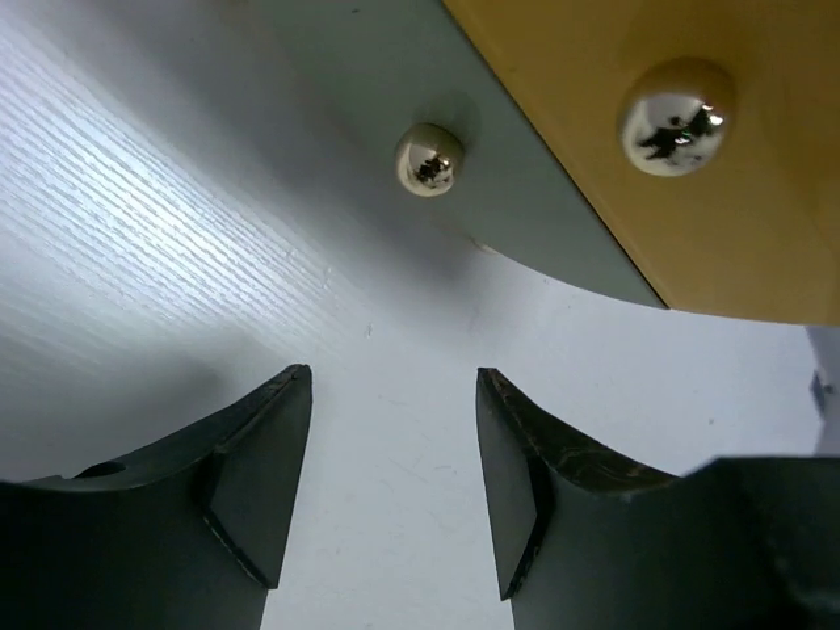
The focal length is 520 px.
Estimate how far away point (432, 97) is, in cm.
14.5
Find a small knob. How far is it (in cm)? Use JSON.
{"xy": [429, 154], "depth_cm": 15.6}
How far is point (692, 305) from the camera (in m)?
0.186
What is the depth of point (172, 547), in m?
0.066
